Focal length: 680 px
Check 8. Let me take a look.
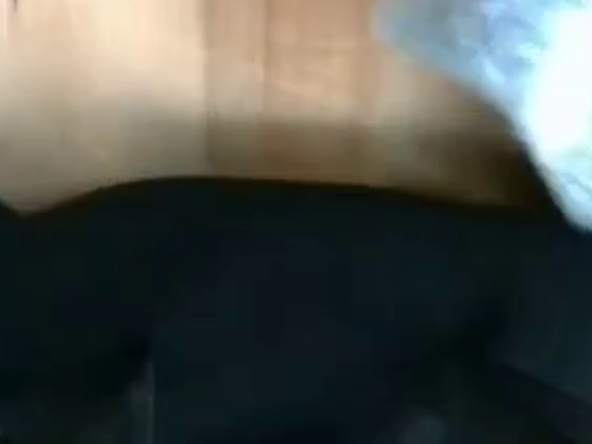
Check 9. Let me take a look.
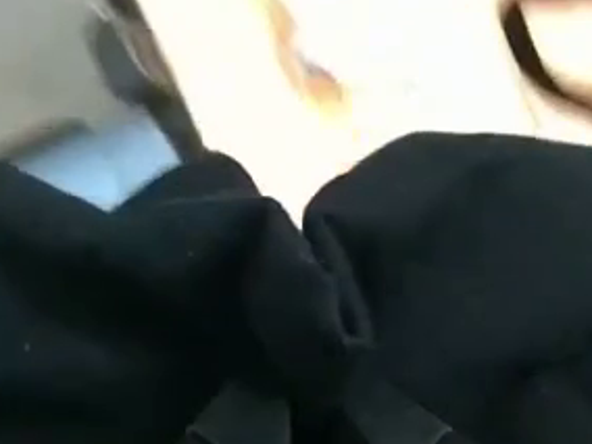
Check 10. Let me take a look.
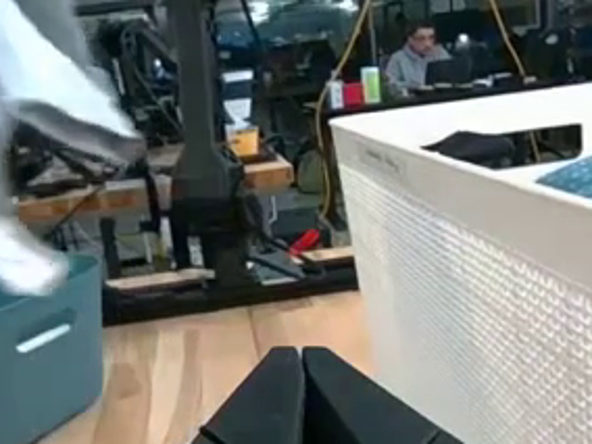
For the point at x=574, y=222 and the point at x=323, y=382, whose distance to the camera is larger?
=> The point at x=574, y=222.
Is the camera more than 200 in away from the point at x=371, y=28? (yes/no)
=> No.
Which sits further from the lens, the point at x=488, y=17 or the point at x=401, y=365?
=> The point at x=488, y=17.
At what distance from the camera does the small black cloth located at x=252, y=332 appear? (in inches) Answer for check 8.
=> 4.3 in.
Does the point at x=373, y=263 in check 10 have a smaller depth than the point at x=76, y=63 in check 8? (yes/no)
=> No.
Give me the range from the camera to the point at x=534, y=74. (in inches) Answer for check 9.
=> 15.8 in.
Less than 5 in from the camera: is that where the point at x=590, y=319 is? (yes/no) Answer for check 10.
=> No.
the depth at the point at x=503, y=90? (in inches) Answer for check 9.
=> 16.0 in.
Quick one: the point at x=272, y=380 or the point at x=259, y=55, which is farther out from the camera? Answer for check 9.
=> The point at x=259, y=55.
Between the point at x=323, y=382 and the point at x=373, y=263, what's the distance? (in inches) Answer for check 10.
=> 12.1 in.
